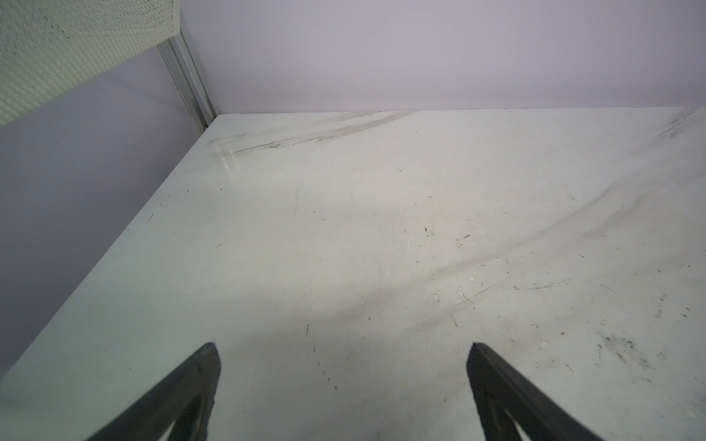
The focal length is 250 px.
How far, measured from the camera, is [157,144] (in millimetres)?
328

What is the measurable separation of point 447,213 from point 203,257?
0.754 feet

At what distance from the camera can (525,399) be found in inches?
2.63

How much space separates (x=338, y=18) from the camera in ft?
1.09

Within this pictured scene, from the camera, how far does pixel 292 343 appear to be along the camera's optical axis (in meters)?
0.17

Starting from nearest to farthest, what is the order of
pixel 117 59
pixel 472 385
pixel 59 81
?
1. pixel 472 385
2. pixel 59 81
3. pixel 117 59

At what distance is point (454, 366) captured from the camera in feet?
0.52

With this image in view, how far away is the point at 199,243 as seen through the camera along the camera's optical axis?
235 millimetres

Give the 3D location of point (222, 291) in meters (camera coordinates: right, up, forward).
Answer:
(-0.101, -0.056, 0.200)

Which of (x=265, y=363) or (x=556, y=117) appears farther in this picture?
(x=556, y=117)

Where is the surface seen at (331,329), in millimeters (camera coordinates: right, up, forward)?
(-11, -75, 176)

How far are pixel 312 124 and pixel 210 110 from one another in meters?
0.19

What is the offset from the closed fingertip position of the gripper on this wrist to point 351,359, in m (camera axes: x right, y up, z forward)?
(0.002, -0.037, 0.068)

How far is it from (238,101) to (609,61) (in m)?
0.55

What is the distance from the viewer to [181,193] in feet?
0.93

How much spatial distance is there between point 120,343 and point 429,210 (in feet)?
0.88

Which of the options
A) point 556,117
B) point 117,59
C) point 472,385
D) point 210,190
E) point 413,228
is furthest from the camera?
point 556,117

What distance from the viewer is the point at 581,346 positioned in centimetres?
16.0

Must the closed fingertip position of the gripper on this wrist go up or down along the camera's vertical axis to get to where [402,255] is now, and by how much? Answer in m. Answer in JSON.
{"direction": "up", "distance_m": 0.020}

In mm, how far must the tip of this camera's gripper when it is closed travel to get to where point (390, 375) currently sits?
79

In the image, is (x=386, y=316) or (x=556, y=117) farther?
(x=556, y=117)

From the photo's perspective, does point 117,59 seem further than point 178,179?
No

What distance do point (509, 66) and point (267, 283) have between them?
1.364 ft

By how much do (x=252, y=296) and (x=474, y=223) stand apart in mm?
203

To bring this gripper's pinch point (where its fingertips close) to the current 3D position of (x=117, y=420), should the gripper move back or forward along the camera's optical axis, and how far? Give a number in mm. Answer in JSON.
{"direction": "back", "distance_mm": 34}

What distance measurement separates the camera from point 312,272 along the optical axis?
207 millimetres

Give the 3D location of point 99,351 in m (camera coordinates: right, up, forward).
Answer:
(-0.177, -0.090, 0.176)
